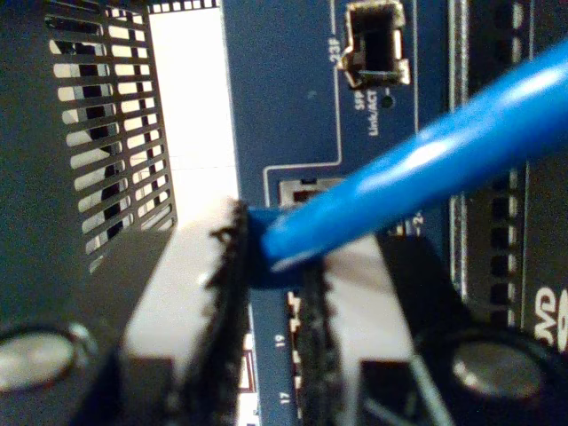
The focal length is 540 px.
### How far is the surface at (75, 278) from the surface at (492, 199)? Answer in centimetres. Round it.
31 cm

### need distance the surface at (518, 289) to the surface at (14, 291)
Answer in centimetres. Round it.
28 cm

### Estimate depth: the surface at (518, 289). Answer in centimetres. Round it.
11 cm

### How far is the surface at (105, 64) from me, looking through this camera? Answer in centimetres. Round it.
42 cm

### What's the depth of the surface at (110, 96) in this frame? Answer in centimetres. Round it.
42 cm

### How far is the surface at (492, 199) from me, looking through this camera? Answer in centimetres. Round it.
11 cm

### Guess how far the surface at (75, 278) is from the lens. Answer in centimetres. Round it.
35 cm

